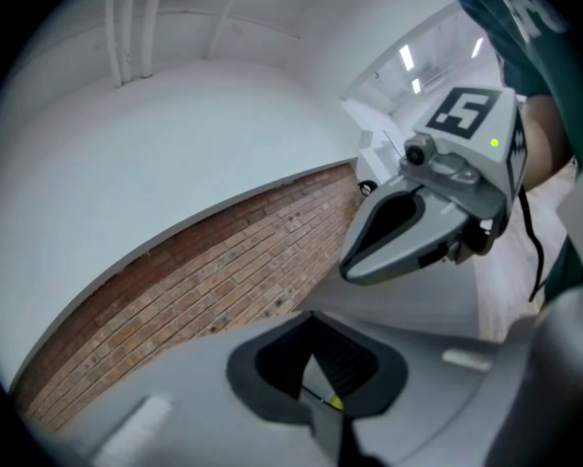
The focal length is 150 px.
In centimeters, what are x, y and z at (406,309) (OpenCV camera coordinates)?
(36.6, 24.4, 36.4)

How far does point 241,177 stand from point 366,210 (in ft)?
2.617

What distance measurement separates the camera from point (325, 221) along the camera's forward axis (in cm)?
117.8

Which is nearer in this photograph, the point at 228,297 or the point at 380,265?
the point at 380,265

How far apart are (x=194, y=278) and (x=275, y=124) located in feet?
3.957

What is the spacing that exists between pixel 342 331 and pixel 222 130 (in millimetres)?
1132

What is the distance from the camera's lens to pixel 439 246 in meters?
0.070

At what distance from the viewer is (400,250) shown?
0.083 metres

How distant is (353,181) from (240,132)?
4.151 feet

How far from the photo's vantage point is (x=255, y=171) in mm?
842

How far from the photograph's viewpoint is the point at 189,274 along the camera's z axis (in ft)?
2.163

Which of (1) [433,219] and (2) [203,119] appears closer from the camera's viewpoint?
(1) [433,219]

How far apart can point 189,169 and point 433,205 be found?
915 millimetres

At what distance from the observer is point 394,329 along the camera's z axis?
333 millimetres

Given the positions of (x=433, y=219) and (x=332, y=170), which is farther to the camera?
(x=332, y=170)

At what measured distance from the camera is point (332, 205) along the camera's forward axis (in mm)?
1277

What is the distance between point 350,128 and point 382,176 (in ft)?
2.210

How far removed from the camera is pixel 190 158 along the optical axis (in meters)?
0.682

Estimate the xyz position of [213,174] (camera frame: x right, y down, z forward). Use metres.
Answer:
(-0.413, -0.312, 0.719)

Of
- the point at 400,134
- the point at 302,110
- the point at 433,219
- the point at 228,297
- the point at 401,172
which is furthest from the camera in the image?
the point at 400,134

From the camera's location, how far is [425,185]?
0.093 meters

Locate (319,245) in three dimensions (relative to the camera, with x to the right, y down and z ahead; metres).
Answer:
(0.204, 0.087, 1.081)

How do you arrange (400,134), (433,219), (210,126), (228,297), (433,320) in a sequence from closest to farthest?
(433,219), (433,320), (228,297), (210,126), (400,134)
